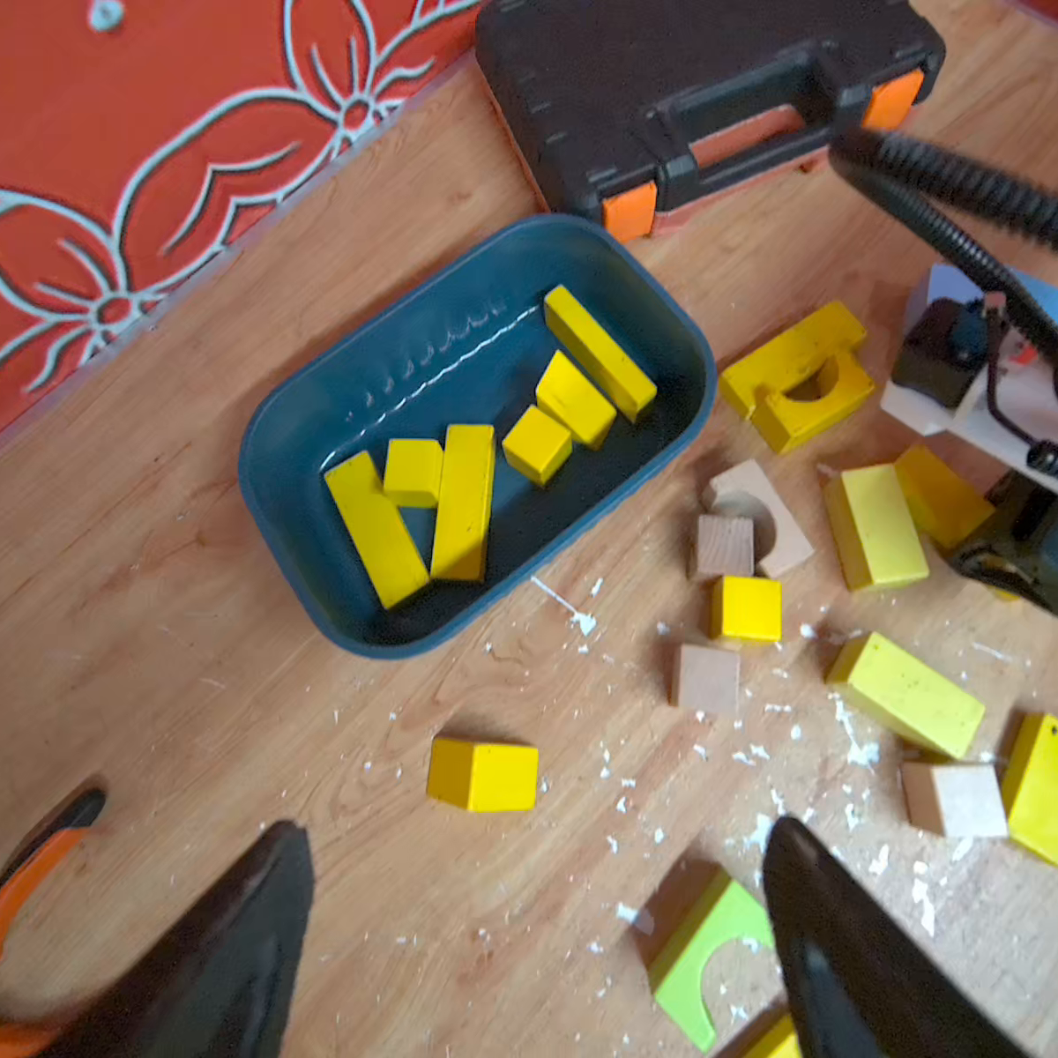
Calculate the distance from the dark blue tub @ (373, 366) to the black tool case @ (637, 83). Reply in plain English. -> distance from the dark blue tub to the black tool case is roughly 0.238 m
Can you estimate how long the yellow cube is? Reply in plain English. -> At its longest, the yellow cube measures roughly 0.057 m.
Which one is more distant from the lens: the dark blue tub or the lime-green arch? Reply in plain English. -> As for the dark blue tub and the lime-green arch, the farther away is the dark blue tub.
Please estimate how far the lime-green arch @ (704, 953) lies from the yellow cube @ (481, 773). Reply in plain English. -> The straight-line distance between the lime-green arch and the yellow cube is 0.124 m.
